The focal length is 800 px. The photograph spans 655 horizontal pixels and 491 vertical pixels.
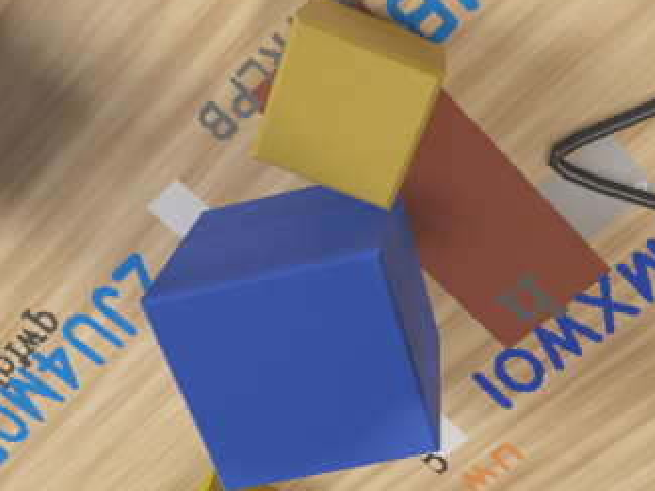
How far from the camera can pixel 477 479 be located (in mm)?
219

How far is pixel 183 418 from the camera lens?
0.727 feet

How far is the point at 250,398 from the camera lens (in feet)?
0.520

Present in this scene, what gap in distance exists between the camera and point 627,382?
0.658 feet

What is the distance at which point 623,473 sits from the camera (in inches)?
8.37

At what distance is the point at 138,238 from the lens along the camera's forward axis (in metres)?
0.200

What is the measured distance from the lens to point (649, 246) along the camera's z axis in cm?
18.4
